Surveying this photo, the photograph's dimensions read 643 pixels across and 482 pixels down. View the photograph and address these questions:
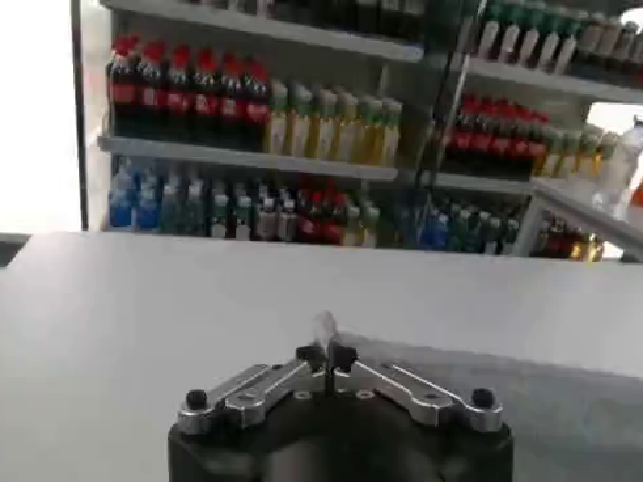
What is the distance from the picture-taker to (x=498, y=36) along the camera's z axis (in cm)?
137.5

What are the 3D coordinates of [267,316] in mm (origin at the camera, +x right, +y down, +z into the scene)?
(-53, 74, 425)

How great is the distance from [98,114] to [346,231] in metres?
0.81

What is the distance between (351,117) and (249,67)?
33.4 cm

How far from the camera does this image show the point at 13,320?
13.75 inches

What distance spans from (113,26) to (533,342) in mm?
1465

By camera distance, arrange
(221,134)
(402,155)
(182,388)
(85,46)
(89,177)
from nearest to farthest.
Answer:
(182,388) → (85,46) → (89,177) → (221,134) → (402,155)

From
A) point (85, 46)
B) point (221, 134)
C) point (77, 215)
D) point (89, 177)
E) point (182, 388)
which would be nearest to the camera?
point (182, 388)

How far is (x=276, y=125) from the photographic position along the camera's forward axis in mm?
1259

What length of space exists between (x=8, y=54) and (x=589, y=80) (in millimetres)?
2071

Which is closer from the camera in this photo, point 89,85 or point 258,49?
point 89,85

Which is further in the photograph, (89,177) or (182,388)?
(89,177)

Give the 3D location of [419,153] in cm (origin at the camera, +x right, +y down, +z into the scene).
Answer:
(29.4, -26.2, 131.9)

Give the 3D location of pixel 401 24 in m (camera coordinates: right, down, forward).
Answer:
(0.234, -0.639, 1.289)

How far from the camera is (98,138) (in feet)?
3.76

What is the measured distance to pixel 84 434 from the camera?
268mm

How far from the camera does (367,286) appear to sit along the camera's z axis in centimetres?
52.0

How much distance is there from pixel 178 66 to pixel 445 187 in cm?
108.1

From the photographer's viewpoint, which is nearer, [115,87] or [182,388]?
[182,388]

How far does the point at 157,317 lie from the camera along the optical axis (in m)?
0.39

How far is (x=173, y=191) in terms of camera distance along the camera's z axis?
1.24 metres

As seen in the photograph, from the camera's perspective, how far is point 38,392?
11.40 inches

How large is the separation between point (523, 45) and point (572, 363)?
126.3 centimetres
